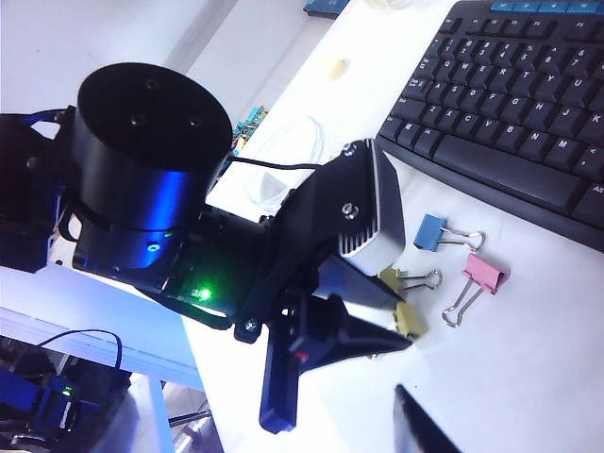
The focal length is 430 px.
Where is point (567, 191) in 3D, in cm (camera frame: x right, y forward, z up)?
(14.9, 24.8, 2.0)

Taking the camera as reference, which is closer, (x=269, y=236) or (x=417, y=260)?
(x=269, y=236)

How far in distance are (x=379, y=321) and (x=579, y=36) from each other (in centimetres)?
23.3

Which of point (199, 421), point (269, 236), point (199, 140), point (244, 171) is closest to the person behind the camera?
point (199, 140)

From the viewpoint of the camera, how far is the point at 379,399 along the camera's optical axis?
0.295 metres

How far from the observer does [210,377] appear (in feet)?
1.736

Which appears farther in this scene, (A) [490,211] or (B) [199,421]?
(B) [199,421]

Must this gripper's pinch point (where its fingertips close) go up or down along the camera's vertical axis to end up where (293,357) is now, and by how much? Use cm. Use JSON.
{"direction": "down", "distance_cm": 3.2}

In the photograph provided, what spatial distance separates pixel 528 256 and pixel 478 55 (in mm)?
165

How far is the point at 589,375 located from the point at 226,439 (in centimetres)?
36.9

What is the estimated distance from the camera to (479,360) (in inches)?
10.25

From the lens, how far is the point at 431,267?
31.4 centimetres

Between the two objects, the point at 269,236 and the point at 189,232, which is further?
the point at 269,236

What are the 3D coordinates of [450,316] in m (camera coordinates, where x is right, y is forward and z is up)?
(0.095, 0.286, -0.061)

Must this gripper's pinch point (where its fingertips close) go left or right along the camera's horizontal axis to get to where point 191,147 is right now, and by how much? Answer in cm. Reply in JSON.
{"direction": "left", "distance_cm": 3.8}

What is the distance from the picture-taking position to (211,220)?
23.0cm

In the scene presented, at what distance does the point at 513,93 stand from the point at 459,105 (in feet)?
0.144

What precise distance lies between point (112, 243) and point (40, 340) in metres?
0.751

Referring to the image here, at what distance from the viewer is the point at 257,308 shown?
235 millimetres

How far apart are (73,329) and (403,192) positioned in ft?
2.361

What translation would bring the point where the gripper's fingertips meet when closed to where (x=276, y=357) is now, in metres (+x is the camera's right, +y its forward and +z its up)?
(-0.007, 0.126, -0.031)

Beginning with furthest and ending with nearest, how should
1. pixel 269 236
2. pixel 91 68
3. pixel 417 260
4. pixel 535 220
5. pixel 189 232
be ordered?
pixel 91 68 → pixel 417 260 → pixel 535 220 → pixel 269 236 → pixel 189 232

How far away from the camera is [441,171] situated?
0.329 meters

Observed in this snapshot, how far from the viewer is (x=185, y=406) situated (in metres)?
1.784

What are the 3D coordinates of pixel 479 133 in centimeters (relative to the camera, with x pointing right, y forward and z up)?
(12.3, 30.8, 6.5)

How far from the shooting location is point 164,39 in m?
0.736

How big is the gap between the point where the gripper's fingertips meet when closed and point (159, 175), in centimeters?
10.1
